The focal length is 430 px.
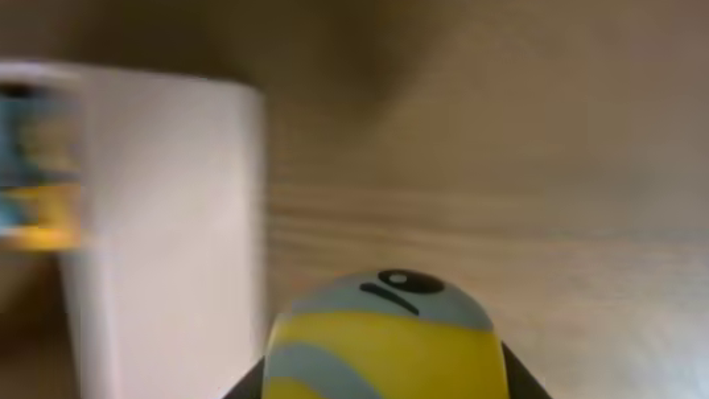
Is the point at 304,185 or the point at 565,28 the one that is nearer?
the point at 565,28

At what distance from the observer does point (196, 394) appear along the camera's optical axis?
0.756 feet

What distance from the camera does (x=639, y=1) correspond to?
0.493 feet

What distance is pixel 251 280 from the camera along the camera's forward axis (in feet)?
0.819

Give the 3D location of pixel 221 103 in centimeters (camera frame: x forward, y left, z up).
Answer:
(22.9, 7.0, 5.0)

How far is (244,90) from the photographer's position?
22.7 cm

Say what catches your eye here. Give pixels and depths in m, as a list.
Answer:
- yellow-and-grey toy (383, 370): 0.070 m

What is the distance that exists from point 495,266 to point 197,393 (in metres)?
0.171

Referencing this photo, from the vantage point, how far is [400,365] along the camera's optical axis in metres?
0.070

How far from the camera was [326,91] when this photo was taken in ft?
0.682

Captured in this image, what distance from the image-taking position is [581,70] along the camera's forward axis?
16.2 centimetres

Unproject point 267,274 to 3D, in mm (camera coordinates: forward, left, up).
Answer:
(244, 49, -42)

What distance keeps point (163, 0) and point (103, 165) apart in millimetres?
112

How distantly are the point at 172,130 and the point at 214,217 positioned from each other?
0.167ft

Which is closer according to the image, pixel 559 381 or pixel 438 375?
pixel 438 375

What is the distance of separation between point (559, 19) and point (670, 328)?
0.130 m

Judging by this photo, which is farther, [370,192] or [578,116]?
[370,192]

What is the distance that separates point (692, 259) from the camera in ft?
0.516
